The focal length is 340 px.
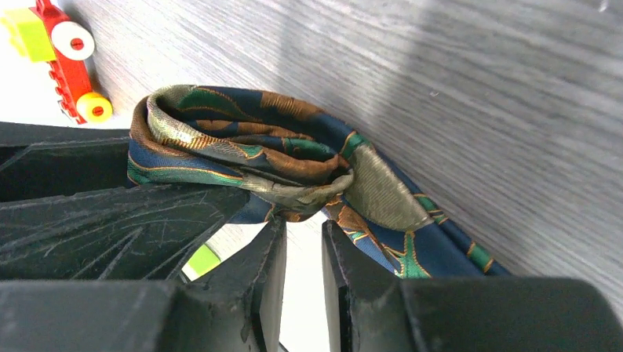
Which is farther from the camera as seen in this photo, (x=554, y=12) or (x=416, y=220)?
(x=416, y=220)

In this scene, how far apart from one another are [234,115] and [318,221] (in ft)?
0.255

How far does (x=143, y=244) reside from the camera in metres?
0.106

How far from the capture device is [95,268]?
9.8 centimetres

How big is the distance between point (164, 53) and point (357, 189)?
0.521ft

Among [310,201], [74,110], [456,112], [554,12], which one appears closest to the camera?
[554,12]

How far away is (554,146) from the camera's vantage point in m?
0.090

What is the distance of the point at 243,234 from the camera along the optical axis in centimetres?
24.7

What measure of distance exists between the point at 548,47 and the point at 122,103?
31.9cm

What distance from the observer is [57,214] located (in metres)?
0.087

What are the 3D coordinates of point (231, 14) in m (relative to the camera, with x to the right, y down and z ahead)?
(-0.036, -0.073, 0.155)

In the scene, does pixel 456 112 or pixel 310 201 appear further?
pixel 310 201

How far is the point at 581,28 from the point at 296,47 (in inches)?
3.61

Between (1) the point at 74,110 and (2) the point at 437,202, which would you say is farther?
(1) the point at 74,110

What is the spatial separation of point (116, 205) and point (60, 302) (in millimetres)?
69

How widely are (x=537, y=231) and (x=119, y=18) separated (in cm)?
27.2

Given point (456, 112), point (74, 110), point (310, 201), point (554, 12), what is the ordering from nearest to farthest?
point (554, 12), point (456, 112), point (310, 201), point (74, 110)

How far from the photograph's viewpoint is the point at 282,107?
0.422 ft

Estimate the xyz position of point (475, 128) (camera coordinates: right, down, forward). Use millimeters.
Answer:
(49, -14, 102)

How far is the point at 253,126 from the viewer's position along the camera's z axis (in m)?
0.119

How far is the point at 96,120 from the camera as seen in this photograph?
1.054 ft

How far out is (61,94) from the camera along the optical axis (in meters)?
0.310

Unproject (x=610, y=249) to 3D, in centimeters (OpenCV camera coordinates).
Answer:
(8.1, 2.0, 9.0)
